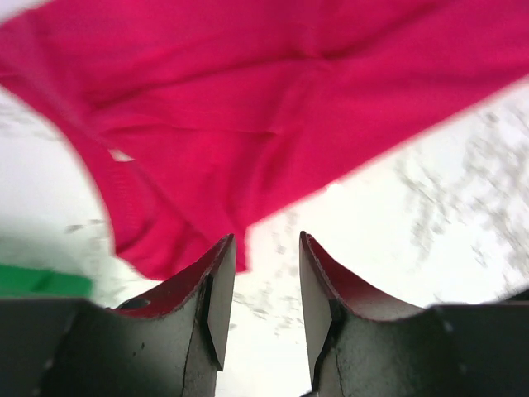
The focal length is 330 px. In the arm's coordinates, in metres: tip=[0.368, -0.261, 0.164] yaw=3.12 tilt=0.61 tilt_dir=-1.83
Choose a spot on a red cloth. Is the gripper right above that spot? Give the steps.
Red cloth: at (241, 103)
Going straight down, the gripper lands at: (242, 176)
Error right in the picture ≈ 0.001 m
Error up in the picture ≈ 0.060 m
Picture right, in the arm's axes = (cos(yaw), sin(yaw)) = (cos(3.12), sin(3.12)) = (-1.000, 0.022)
Picture up, in the arm's axes = (-sin(yaw), cos(yaw)) = (-0.022, -1.000)
Move = error right × picture right + error up × picture up = 0.001 × (-1.000, 0.022) + 0.060 × (-0.022, -1.000) = (-0.002, -0.060) m
Goal = tip + move = (0.368, -0.261) + (-0.002, -0.060) = (0.366, -0.321) m
Distance to move = √((-0.002)² + (-0.060)²) = 0.060 m
Lined up (within 0.02 m)? 0.060 ≥ 0.02, so no
